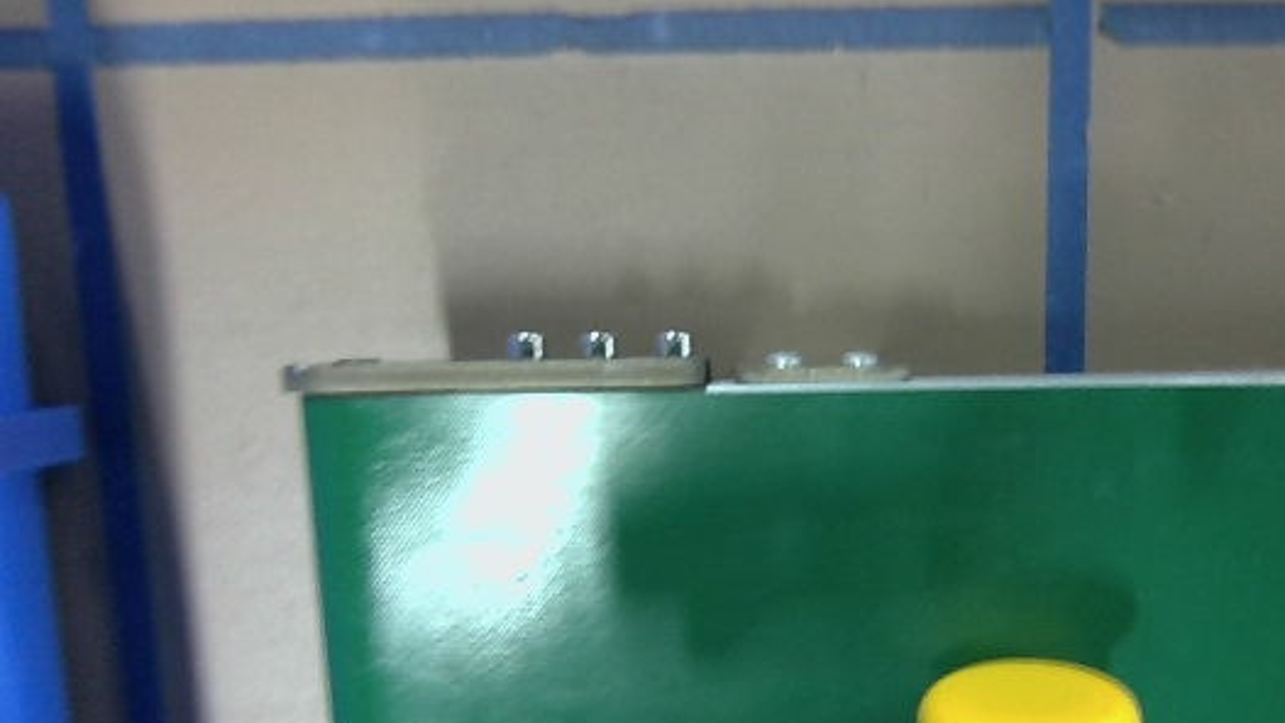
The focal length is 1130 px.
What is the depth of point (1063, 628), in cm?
22.6
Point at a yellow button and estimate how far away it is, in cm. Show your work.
Location: (1007, 716)
Endpoints: (919, 720), (1139, 720)
Apparent size = 1139 - 919 = 220 px
Actual size ≈ 4.3 cm
Distance from the camera = focal length * actual size / apparent size = 1130 * 4.3 / 220 = 22.1 cm
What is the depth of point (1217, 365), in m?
0.288
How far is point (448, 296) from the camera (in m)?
0.284
